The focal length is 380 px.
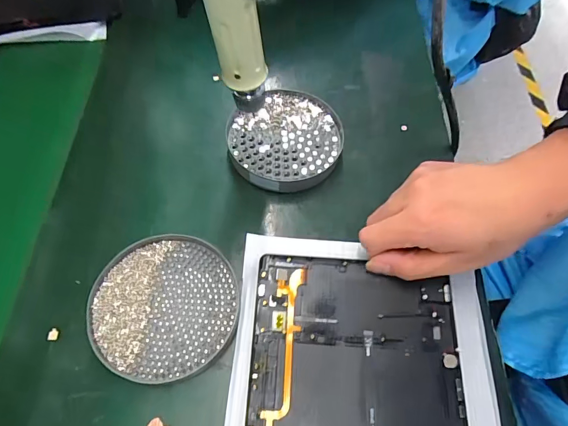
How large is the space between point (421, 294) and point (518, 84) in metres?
1.450

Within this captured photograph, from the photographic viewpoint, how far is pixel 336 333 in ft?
0.976

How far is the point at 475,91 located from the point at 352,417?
58.31 inches

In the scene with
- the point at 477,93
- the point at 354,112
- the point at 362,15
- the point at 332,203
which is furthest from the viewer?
the point at 477,93

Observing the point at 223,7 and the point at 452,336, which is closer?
the point at 223,7

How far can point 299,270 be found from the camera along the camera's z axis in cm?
31.6

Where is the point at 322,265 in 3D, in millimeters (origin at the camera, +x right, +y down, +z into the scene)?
(32, 44, 320)

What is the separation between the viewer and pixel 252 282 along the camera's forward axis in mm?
314

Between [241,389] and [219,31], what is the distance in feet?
0.822

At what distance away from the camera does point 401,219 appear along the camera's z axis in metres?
0.287

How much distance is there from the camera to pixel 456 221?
0.277 m

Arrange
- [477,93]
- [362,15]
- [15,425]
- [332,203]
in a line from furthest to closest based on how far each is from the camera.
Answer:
1. [477,93]
2. [362,15]
3. [332,203]
4. [15,425]

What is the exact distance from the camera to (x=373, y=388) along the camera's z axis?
28.2 centimetres

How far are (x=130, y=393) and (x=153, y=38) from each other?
40.8cm

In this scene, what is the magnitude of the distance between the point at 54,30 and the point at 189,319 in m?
0.408

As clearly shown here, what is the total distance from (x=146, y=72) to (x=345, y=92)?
0.241m

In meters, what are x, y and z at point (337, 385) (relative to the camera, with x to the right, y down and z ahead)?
(0.040, 0.127, 0.282)

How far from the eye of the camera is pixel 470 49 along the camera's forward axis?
0.765 metres

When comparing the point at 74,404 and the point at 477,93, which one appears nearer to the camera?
the point at 74,404

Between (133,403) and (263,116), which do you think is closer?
(133,403)

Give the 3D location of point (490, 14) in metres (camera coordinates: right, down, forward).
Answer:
(0.381, -0.365, 0.703)

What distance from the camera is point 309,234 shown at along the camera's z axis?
1.142ft

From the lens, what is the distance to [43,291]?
1.029ft
